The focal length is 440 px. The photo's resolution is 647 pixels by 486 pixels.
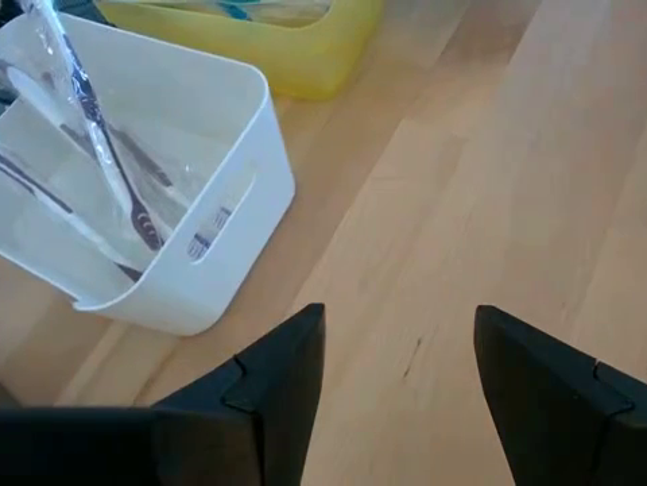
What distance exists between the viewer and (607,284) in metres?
0.216

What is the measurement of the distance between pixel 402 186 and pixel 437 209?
0.027 m

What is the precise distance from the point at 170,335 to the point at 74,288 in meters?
0.056

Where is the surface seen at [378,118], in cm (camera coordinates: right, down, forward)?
(3.8, -8.5, 29.6)

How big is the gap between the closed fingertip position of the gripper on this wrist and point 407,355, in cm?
12.4

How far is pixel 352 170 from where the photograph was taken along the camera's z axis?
281 millimetres

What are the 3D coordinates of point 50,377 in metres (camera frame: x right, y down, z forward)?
(-0.158, 0.078, 0.265)

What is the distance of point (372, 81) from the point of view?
1.020 feet

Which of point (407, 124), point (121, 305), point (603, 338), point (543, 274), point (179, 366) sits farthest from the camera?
point (407, 124)

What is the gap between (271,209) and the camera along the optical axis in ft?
0.845

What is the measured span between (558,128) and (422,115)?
86 mm

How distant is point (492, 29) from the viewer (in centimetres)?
31.0

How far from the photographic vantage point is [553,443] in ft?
0.222

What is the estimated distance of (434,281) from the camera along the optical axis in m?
0.238

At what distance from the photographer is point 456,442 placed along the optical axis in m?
0.201

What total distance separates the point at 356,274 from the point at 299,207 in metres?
0.060

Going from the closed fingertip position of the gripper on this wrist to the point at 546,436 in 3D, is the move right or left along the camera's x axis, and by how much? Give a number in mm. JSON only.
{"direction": "right", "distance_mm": 18}

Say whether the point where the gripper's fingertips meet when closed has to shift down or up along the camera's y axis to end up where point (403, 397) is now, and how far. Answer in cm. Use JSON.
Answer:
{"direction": "down", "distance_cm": 5.7}

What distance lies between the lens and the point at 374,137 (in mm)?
290

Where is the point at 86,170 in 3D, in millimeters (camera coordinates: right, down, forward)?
(-142, -44, 275)

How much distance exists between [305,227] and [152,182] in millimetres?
96

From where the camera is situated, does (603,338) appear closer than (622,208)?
Yes

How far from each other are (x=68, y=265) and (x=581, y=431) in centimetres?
29.6

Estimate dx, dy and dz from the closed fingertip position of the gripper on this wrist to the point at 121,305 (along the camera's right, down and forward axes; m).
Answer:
(-0.101, 0.006, 0.077)

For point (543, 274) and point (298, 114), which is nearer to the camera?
point (543, 274)

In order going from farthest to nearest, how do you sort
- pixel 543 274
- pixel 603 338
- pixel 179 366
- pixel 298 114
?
pixel 298 114
pixel 179 366
pixel 543 274
pixel 603 338

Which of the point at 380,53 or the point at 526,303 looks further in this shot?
the point at 380,53
